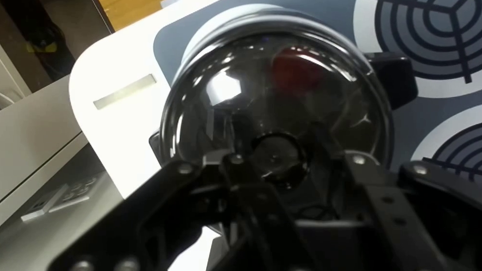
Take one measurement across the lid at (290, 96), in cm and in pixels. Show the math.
Physical size ≈ 11.0 cm
Opposite edges: (176, 78), (390, 113)
Size in the image = √((390 - 176)² + (113 - 78)²) = 217 px
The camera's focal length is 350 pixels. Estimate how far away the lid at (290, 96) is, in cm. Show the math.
Distance = focal length · physical size / size in the image = 350 · 11.0 / 217 = 17.7 cm
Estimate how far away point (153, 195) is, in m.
0.105
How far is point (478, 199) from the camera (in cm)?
10.4
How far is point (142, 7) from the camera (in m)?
0.791
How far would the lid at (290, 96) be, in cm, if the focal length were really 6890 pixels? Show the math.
Distance = focal length · physical size / size in the image = 6890 · 11.0 / 217 = 349.3 cm
